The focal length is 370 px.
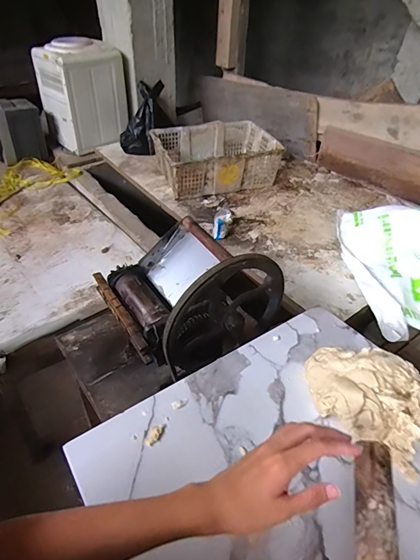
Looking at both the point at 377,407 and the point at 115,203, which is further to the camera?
the point at 115,203

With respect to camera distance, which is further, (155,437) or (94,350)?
(94,350)

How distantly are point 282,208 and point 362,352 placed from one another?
3.117 ft

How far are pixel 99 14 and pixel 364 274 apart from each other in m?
1.657

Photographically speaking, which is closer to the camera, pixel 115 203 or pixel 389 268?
pixel 389 268

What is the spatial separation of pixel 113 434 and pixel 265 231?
0.929 meters

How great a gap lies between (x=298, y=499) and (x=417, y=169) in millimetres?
1455

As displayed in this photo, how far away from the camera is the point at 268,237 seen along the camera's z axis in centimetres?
127.3

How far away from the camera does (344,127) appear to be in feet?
5.174

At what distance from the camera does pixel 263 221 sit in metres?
1.354

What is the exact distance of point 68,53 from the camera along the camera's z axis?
1521 mm

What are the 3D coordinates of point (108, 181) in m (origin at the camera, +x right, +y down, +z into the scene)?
(-0.488, -0.474, 1.759)

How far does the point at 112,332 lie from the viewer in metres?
0.938

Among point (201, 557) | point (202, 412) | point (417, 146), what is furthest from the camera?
point (417, 146)

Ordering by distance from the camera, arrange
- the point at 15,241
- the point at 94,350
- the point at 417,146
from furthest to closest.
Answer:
1. the point at 417,146
2. the point at 15,241
3. the point at 94,350

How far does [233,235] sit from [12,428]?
3.441ft

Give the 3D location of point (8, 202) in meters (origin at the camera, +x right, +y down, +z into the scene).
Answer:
(-0.805, -0.310, 1.458)

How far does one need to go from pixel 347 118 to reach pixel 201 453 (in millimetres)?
1498

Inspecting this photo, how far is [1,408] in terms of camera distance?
4.382 ft

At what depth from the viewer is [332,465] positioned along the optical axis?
487 millimetres

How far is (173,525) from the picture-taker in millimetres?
327

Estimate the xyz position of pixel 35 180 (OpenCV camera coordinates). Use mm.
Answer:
(-759, -433, 1584)

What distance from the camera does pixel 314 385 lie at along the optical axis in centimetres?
55.6
